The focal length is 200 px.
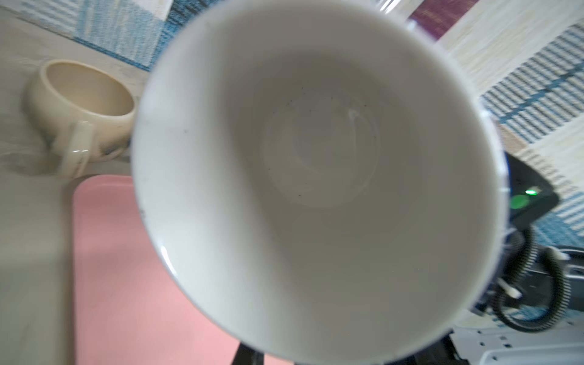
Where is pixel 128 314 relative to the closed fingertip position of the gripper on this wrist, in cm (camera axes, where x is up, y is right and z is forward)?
(-8.1, -15.2, 11.3)

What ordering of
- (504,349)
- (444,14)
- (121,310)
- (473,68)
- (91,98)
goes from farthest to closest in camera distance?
(444,14) → (473,68) → (504,349) → (91,98) → (121,310)

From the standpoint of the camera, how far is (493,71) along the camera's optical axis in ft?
1.797

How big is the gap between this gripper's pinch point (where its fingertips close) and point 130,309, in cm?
20.6

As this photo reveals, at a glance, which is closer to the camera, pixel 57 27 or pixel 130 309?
pixel 130 309

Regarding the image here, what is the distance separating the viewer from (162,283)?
24.3cm

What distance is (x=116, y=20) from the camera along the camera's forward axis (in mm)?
419

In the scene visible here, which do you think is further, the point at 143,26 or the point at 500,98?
the point at 500,98

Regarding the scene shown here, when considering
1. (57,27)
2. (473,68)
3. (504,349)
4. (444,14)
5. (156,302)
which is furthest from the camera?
(444,14)

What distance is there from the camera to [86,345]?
0.578 feet

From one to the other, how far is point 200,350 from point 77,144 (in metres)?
0.241

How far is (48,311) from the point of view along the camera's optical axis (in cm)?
17.5

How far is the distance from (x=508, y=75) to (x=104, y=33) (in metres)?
0.966

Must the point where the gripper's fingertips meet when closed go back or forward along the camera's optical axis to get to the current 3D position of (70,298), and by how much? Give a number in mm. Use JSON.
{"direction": "forward", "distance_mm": 93}

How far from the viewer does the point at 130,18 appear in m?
0.428

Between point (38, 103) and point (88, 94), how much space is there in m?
0.070

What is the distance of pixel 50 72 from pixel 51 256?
0.179 metres

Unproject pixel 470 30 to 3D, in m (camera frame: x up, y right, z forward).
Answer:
(0.385, 0.543, 0.580)

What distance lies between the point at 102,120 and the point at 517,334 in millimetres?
621

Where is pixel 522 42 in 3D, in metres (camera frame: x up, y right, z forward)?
(0.316, 0.617, 0.519)

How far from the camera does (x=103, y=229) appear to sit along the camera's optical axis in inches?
9.24

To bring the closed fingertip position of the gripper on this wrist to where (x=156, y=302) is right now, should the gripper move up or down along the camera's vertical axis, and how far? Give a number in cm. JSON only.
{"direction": "down", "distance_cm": 8.2}

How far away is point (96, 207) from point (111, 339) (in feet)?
0.443

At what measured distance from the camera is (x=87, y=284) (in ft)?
0.651

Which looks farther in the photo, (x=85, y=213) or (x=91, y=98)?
(x=91, y=98)

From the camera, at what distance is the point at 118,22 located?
0.423 meters

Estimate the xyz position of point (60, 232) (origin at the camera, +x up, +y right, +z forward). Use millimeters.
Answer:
(-55, -226, 210)
